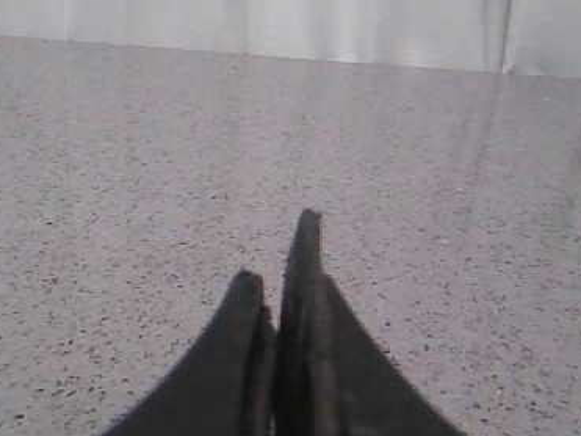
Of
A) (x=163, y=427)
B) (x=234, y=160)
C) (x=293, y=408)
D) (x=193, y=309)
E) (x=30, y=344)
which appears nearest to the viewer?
(x=163, y=427)

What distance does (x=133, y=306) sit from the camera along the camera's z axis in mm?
316

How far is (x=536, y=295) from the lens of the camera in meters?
0.350

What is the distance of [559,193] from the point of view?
467 millimetres

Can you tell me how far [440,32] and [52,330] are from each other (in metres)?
0.559

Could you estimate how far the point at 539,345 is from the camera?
0.312 meters

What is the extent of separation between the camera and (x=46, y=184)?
423 mm

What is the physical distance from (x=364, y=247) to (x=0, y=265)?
0.551ft

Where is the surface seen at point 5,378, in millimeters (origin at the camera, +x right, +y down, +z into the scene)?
(-97, 54, 269)

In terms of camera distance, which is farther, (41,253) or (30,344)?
(41,253)

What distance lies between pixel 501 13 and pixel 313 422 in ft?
2.381

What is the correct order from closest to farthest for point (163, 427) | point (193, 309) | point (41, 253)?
point (163, 427) < point (193, 309) < point (41, 253)

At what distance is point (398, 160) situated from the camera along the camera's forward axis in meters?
0.498

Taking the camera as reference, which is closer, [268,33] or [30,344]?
[30,344]

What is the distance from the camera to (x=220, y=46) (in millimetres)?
751

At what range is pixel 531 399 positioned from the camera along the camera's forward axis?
11.03 inches

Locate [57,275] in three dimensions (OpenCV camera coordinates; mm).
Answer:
(-100, 24, 334)

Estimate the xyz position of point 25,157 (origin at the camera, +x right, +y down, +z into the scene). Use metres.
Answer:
(-0.157, -0.036, 0.457)

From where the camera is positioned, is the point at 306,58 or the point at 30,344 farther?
the point at 306,58

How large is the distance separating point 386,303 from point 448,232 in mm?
87

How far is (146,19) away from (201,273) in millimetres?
461

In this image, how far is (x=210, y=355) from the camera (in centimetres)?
9.5

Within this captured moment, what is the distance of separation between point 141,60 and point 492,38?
0.345 m
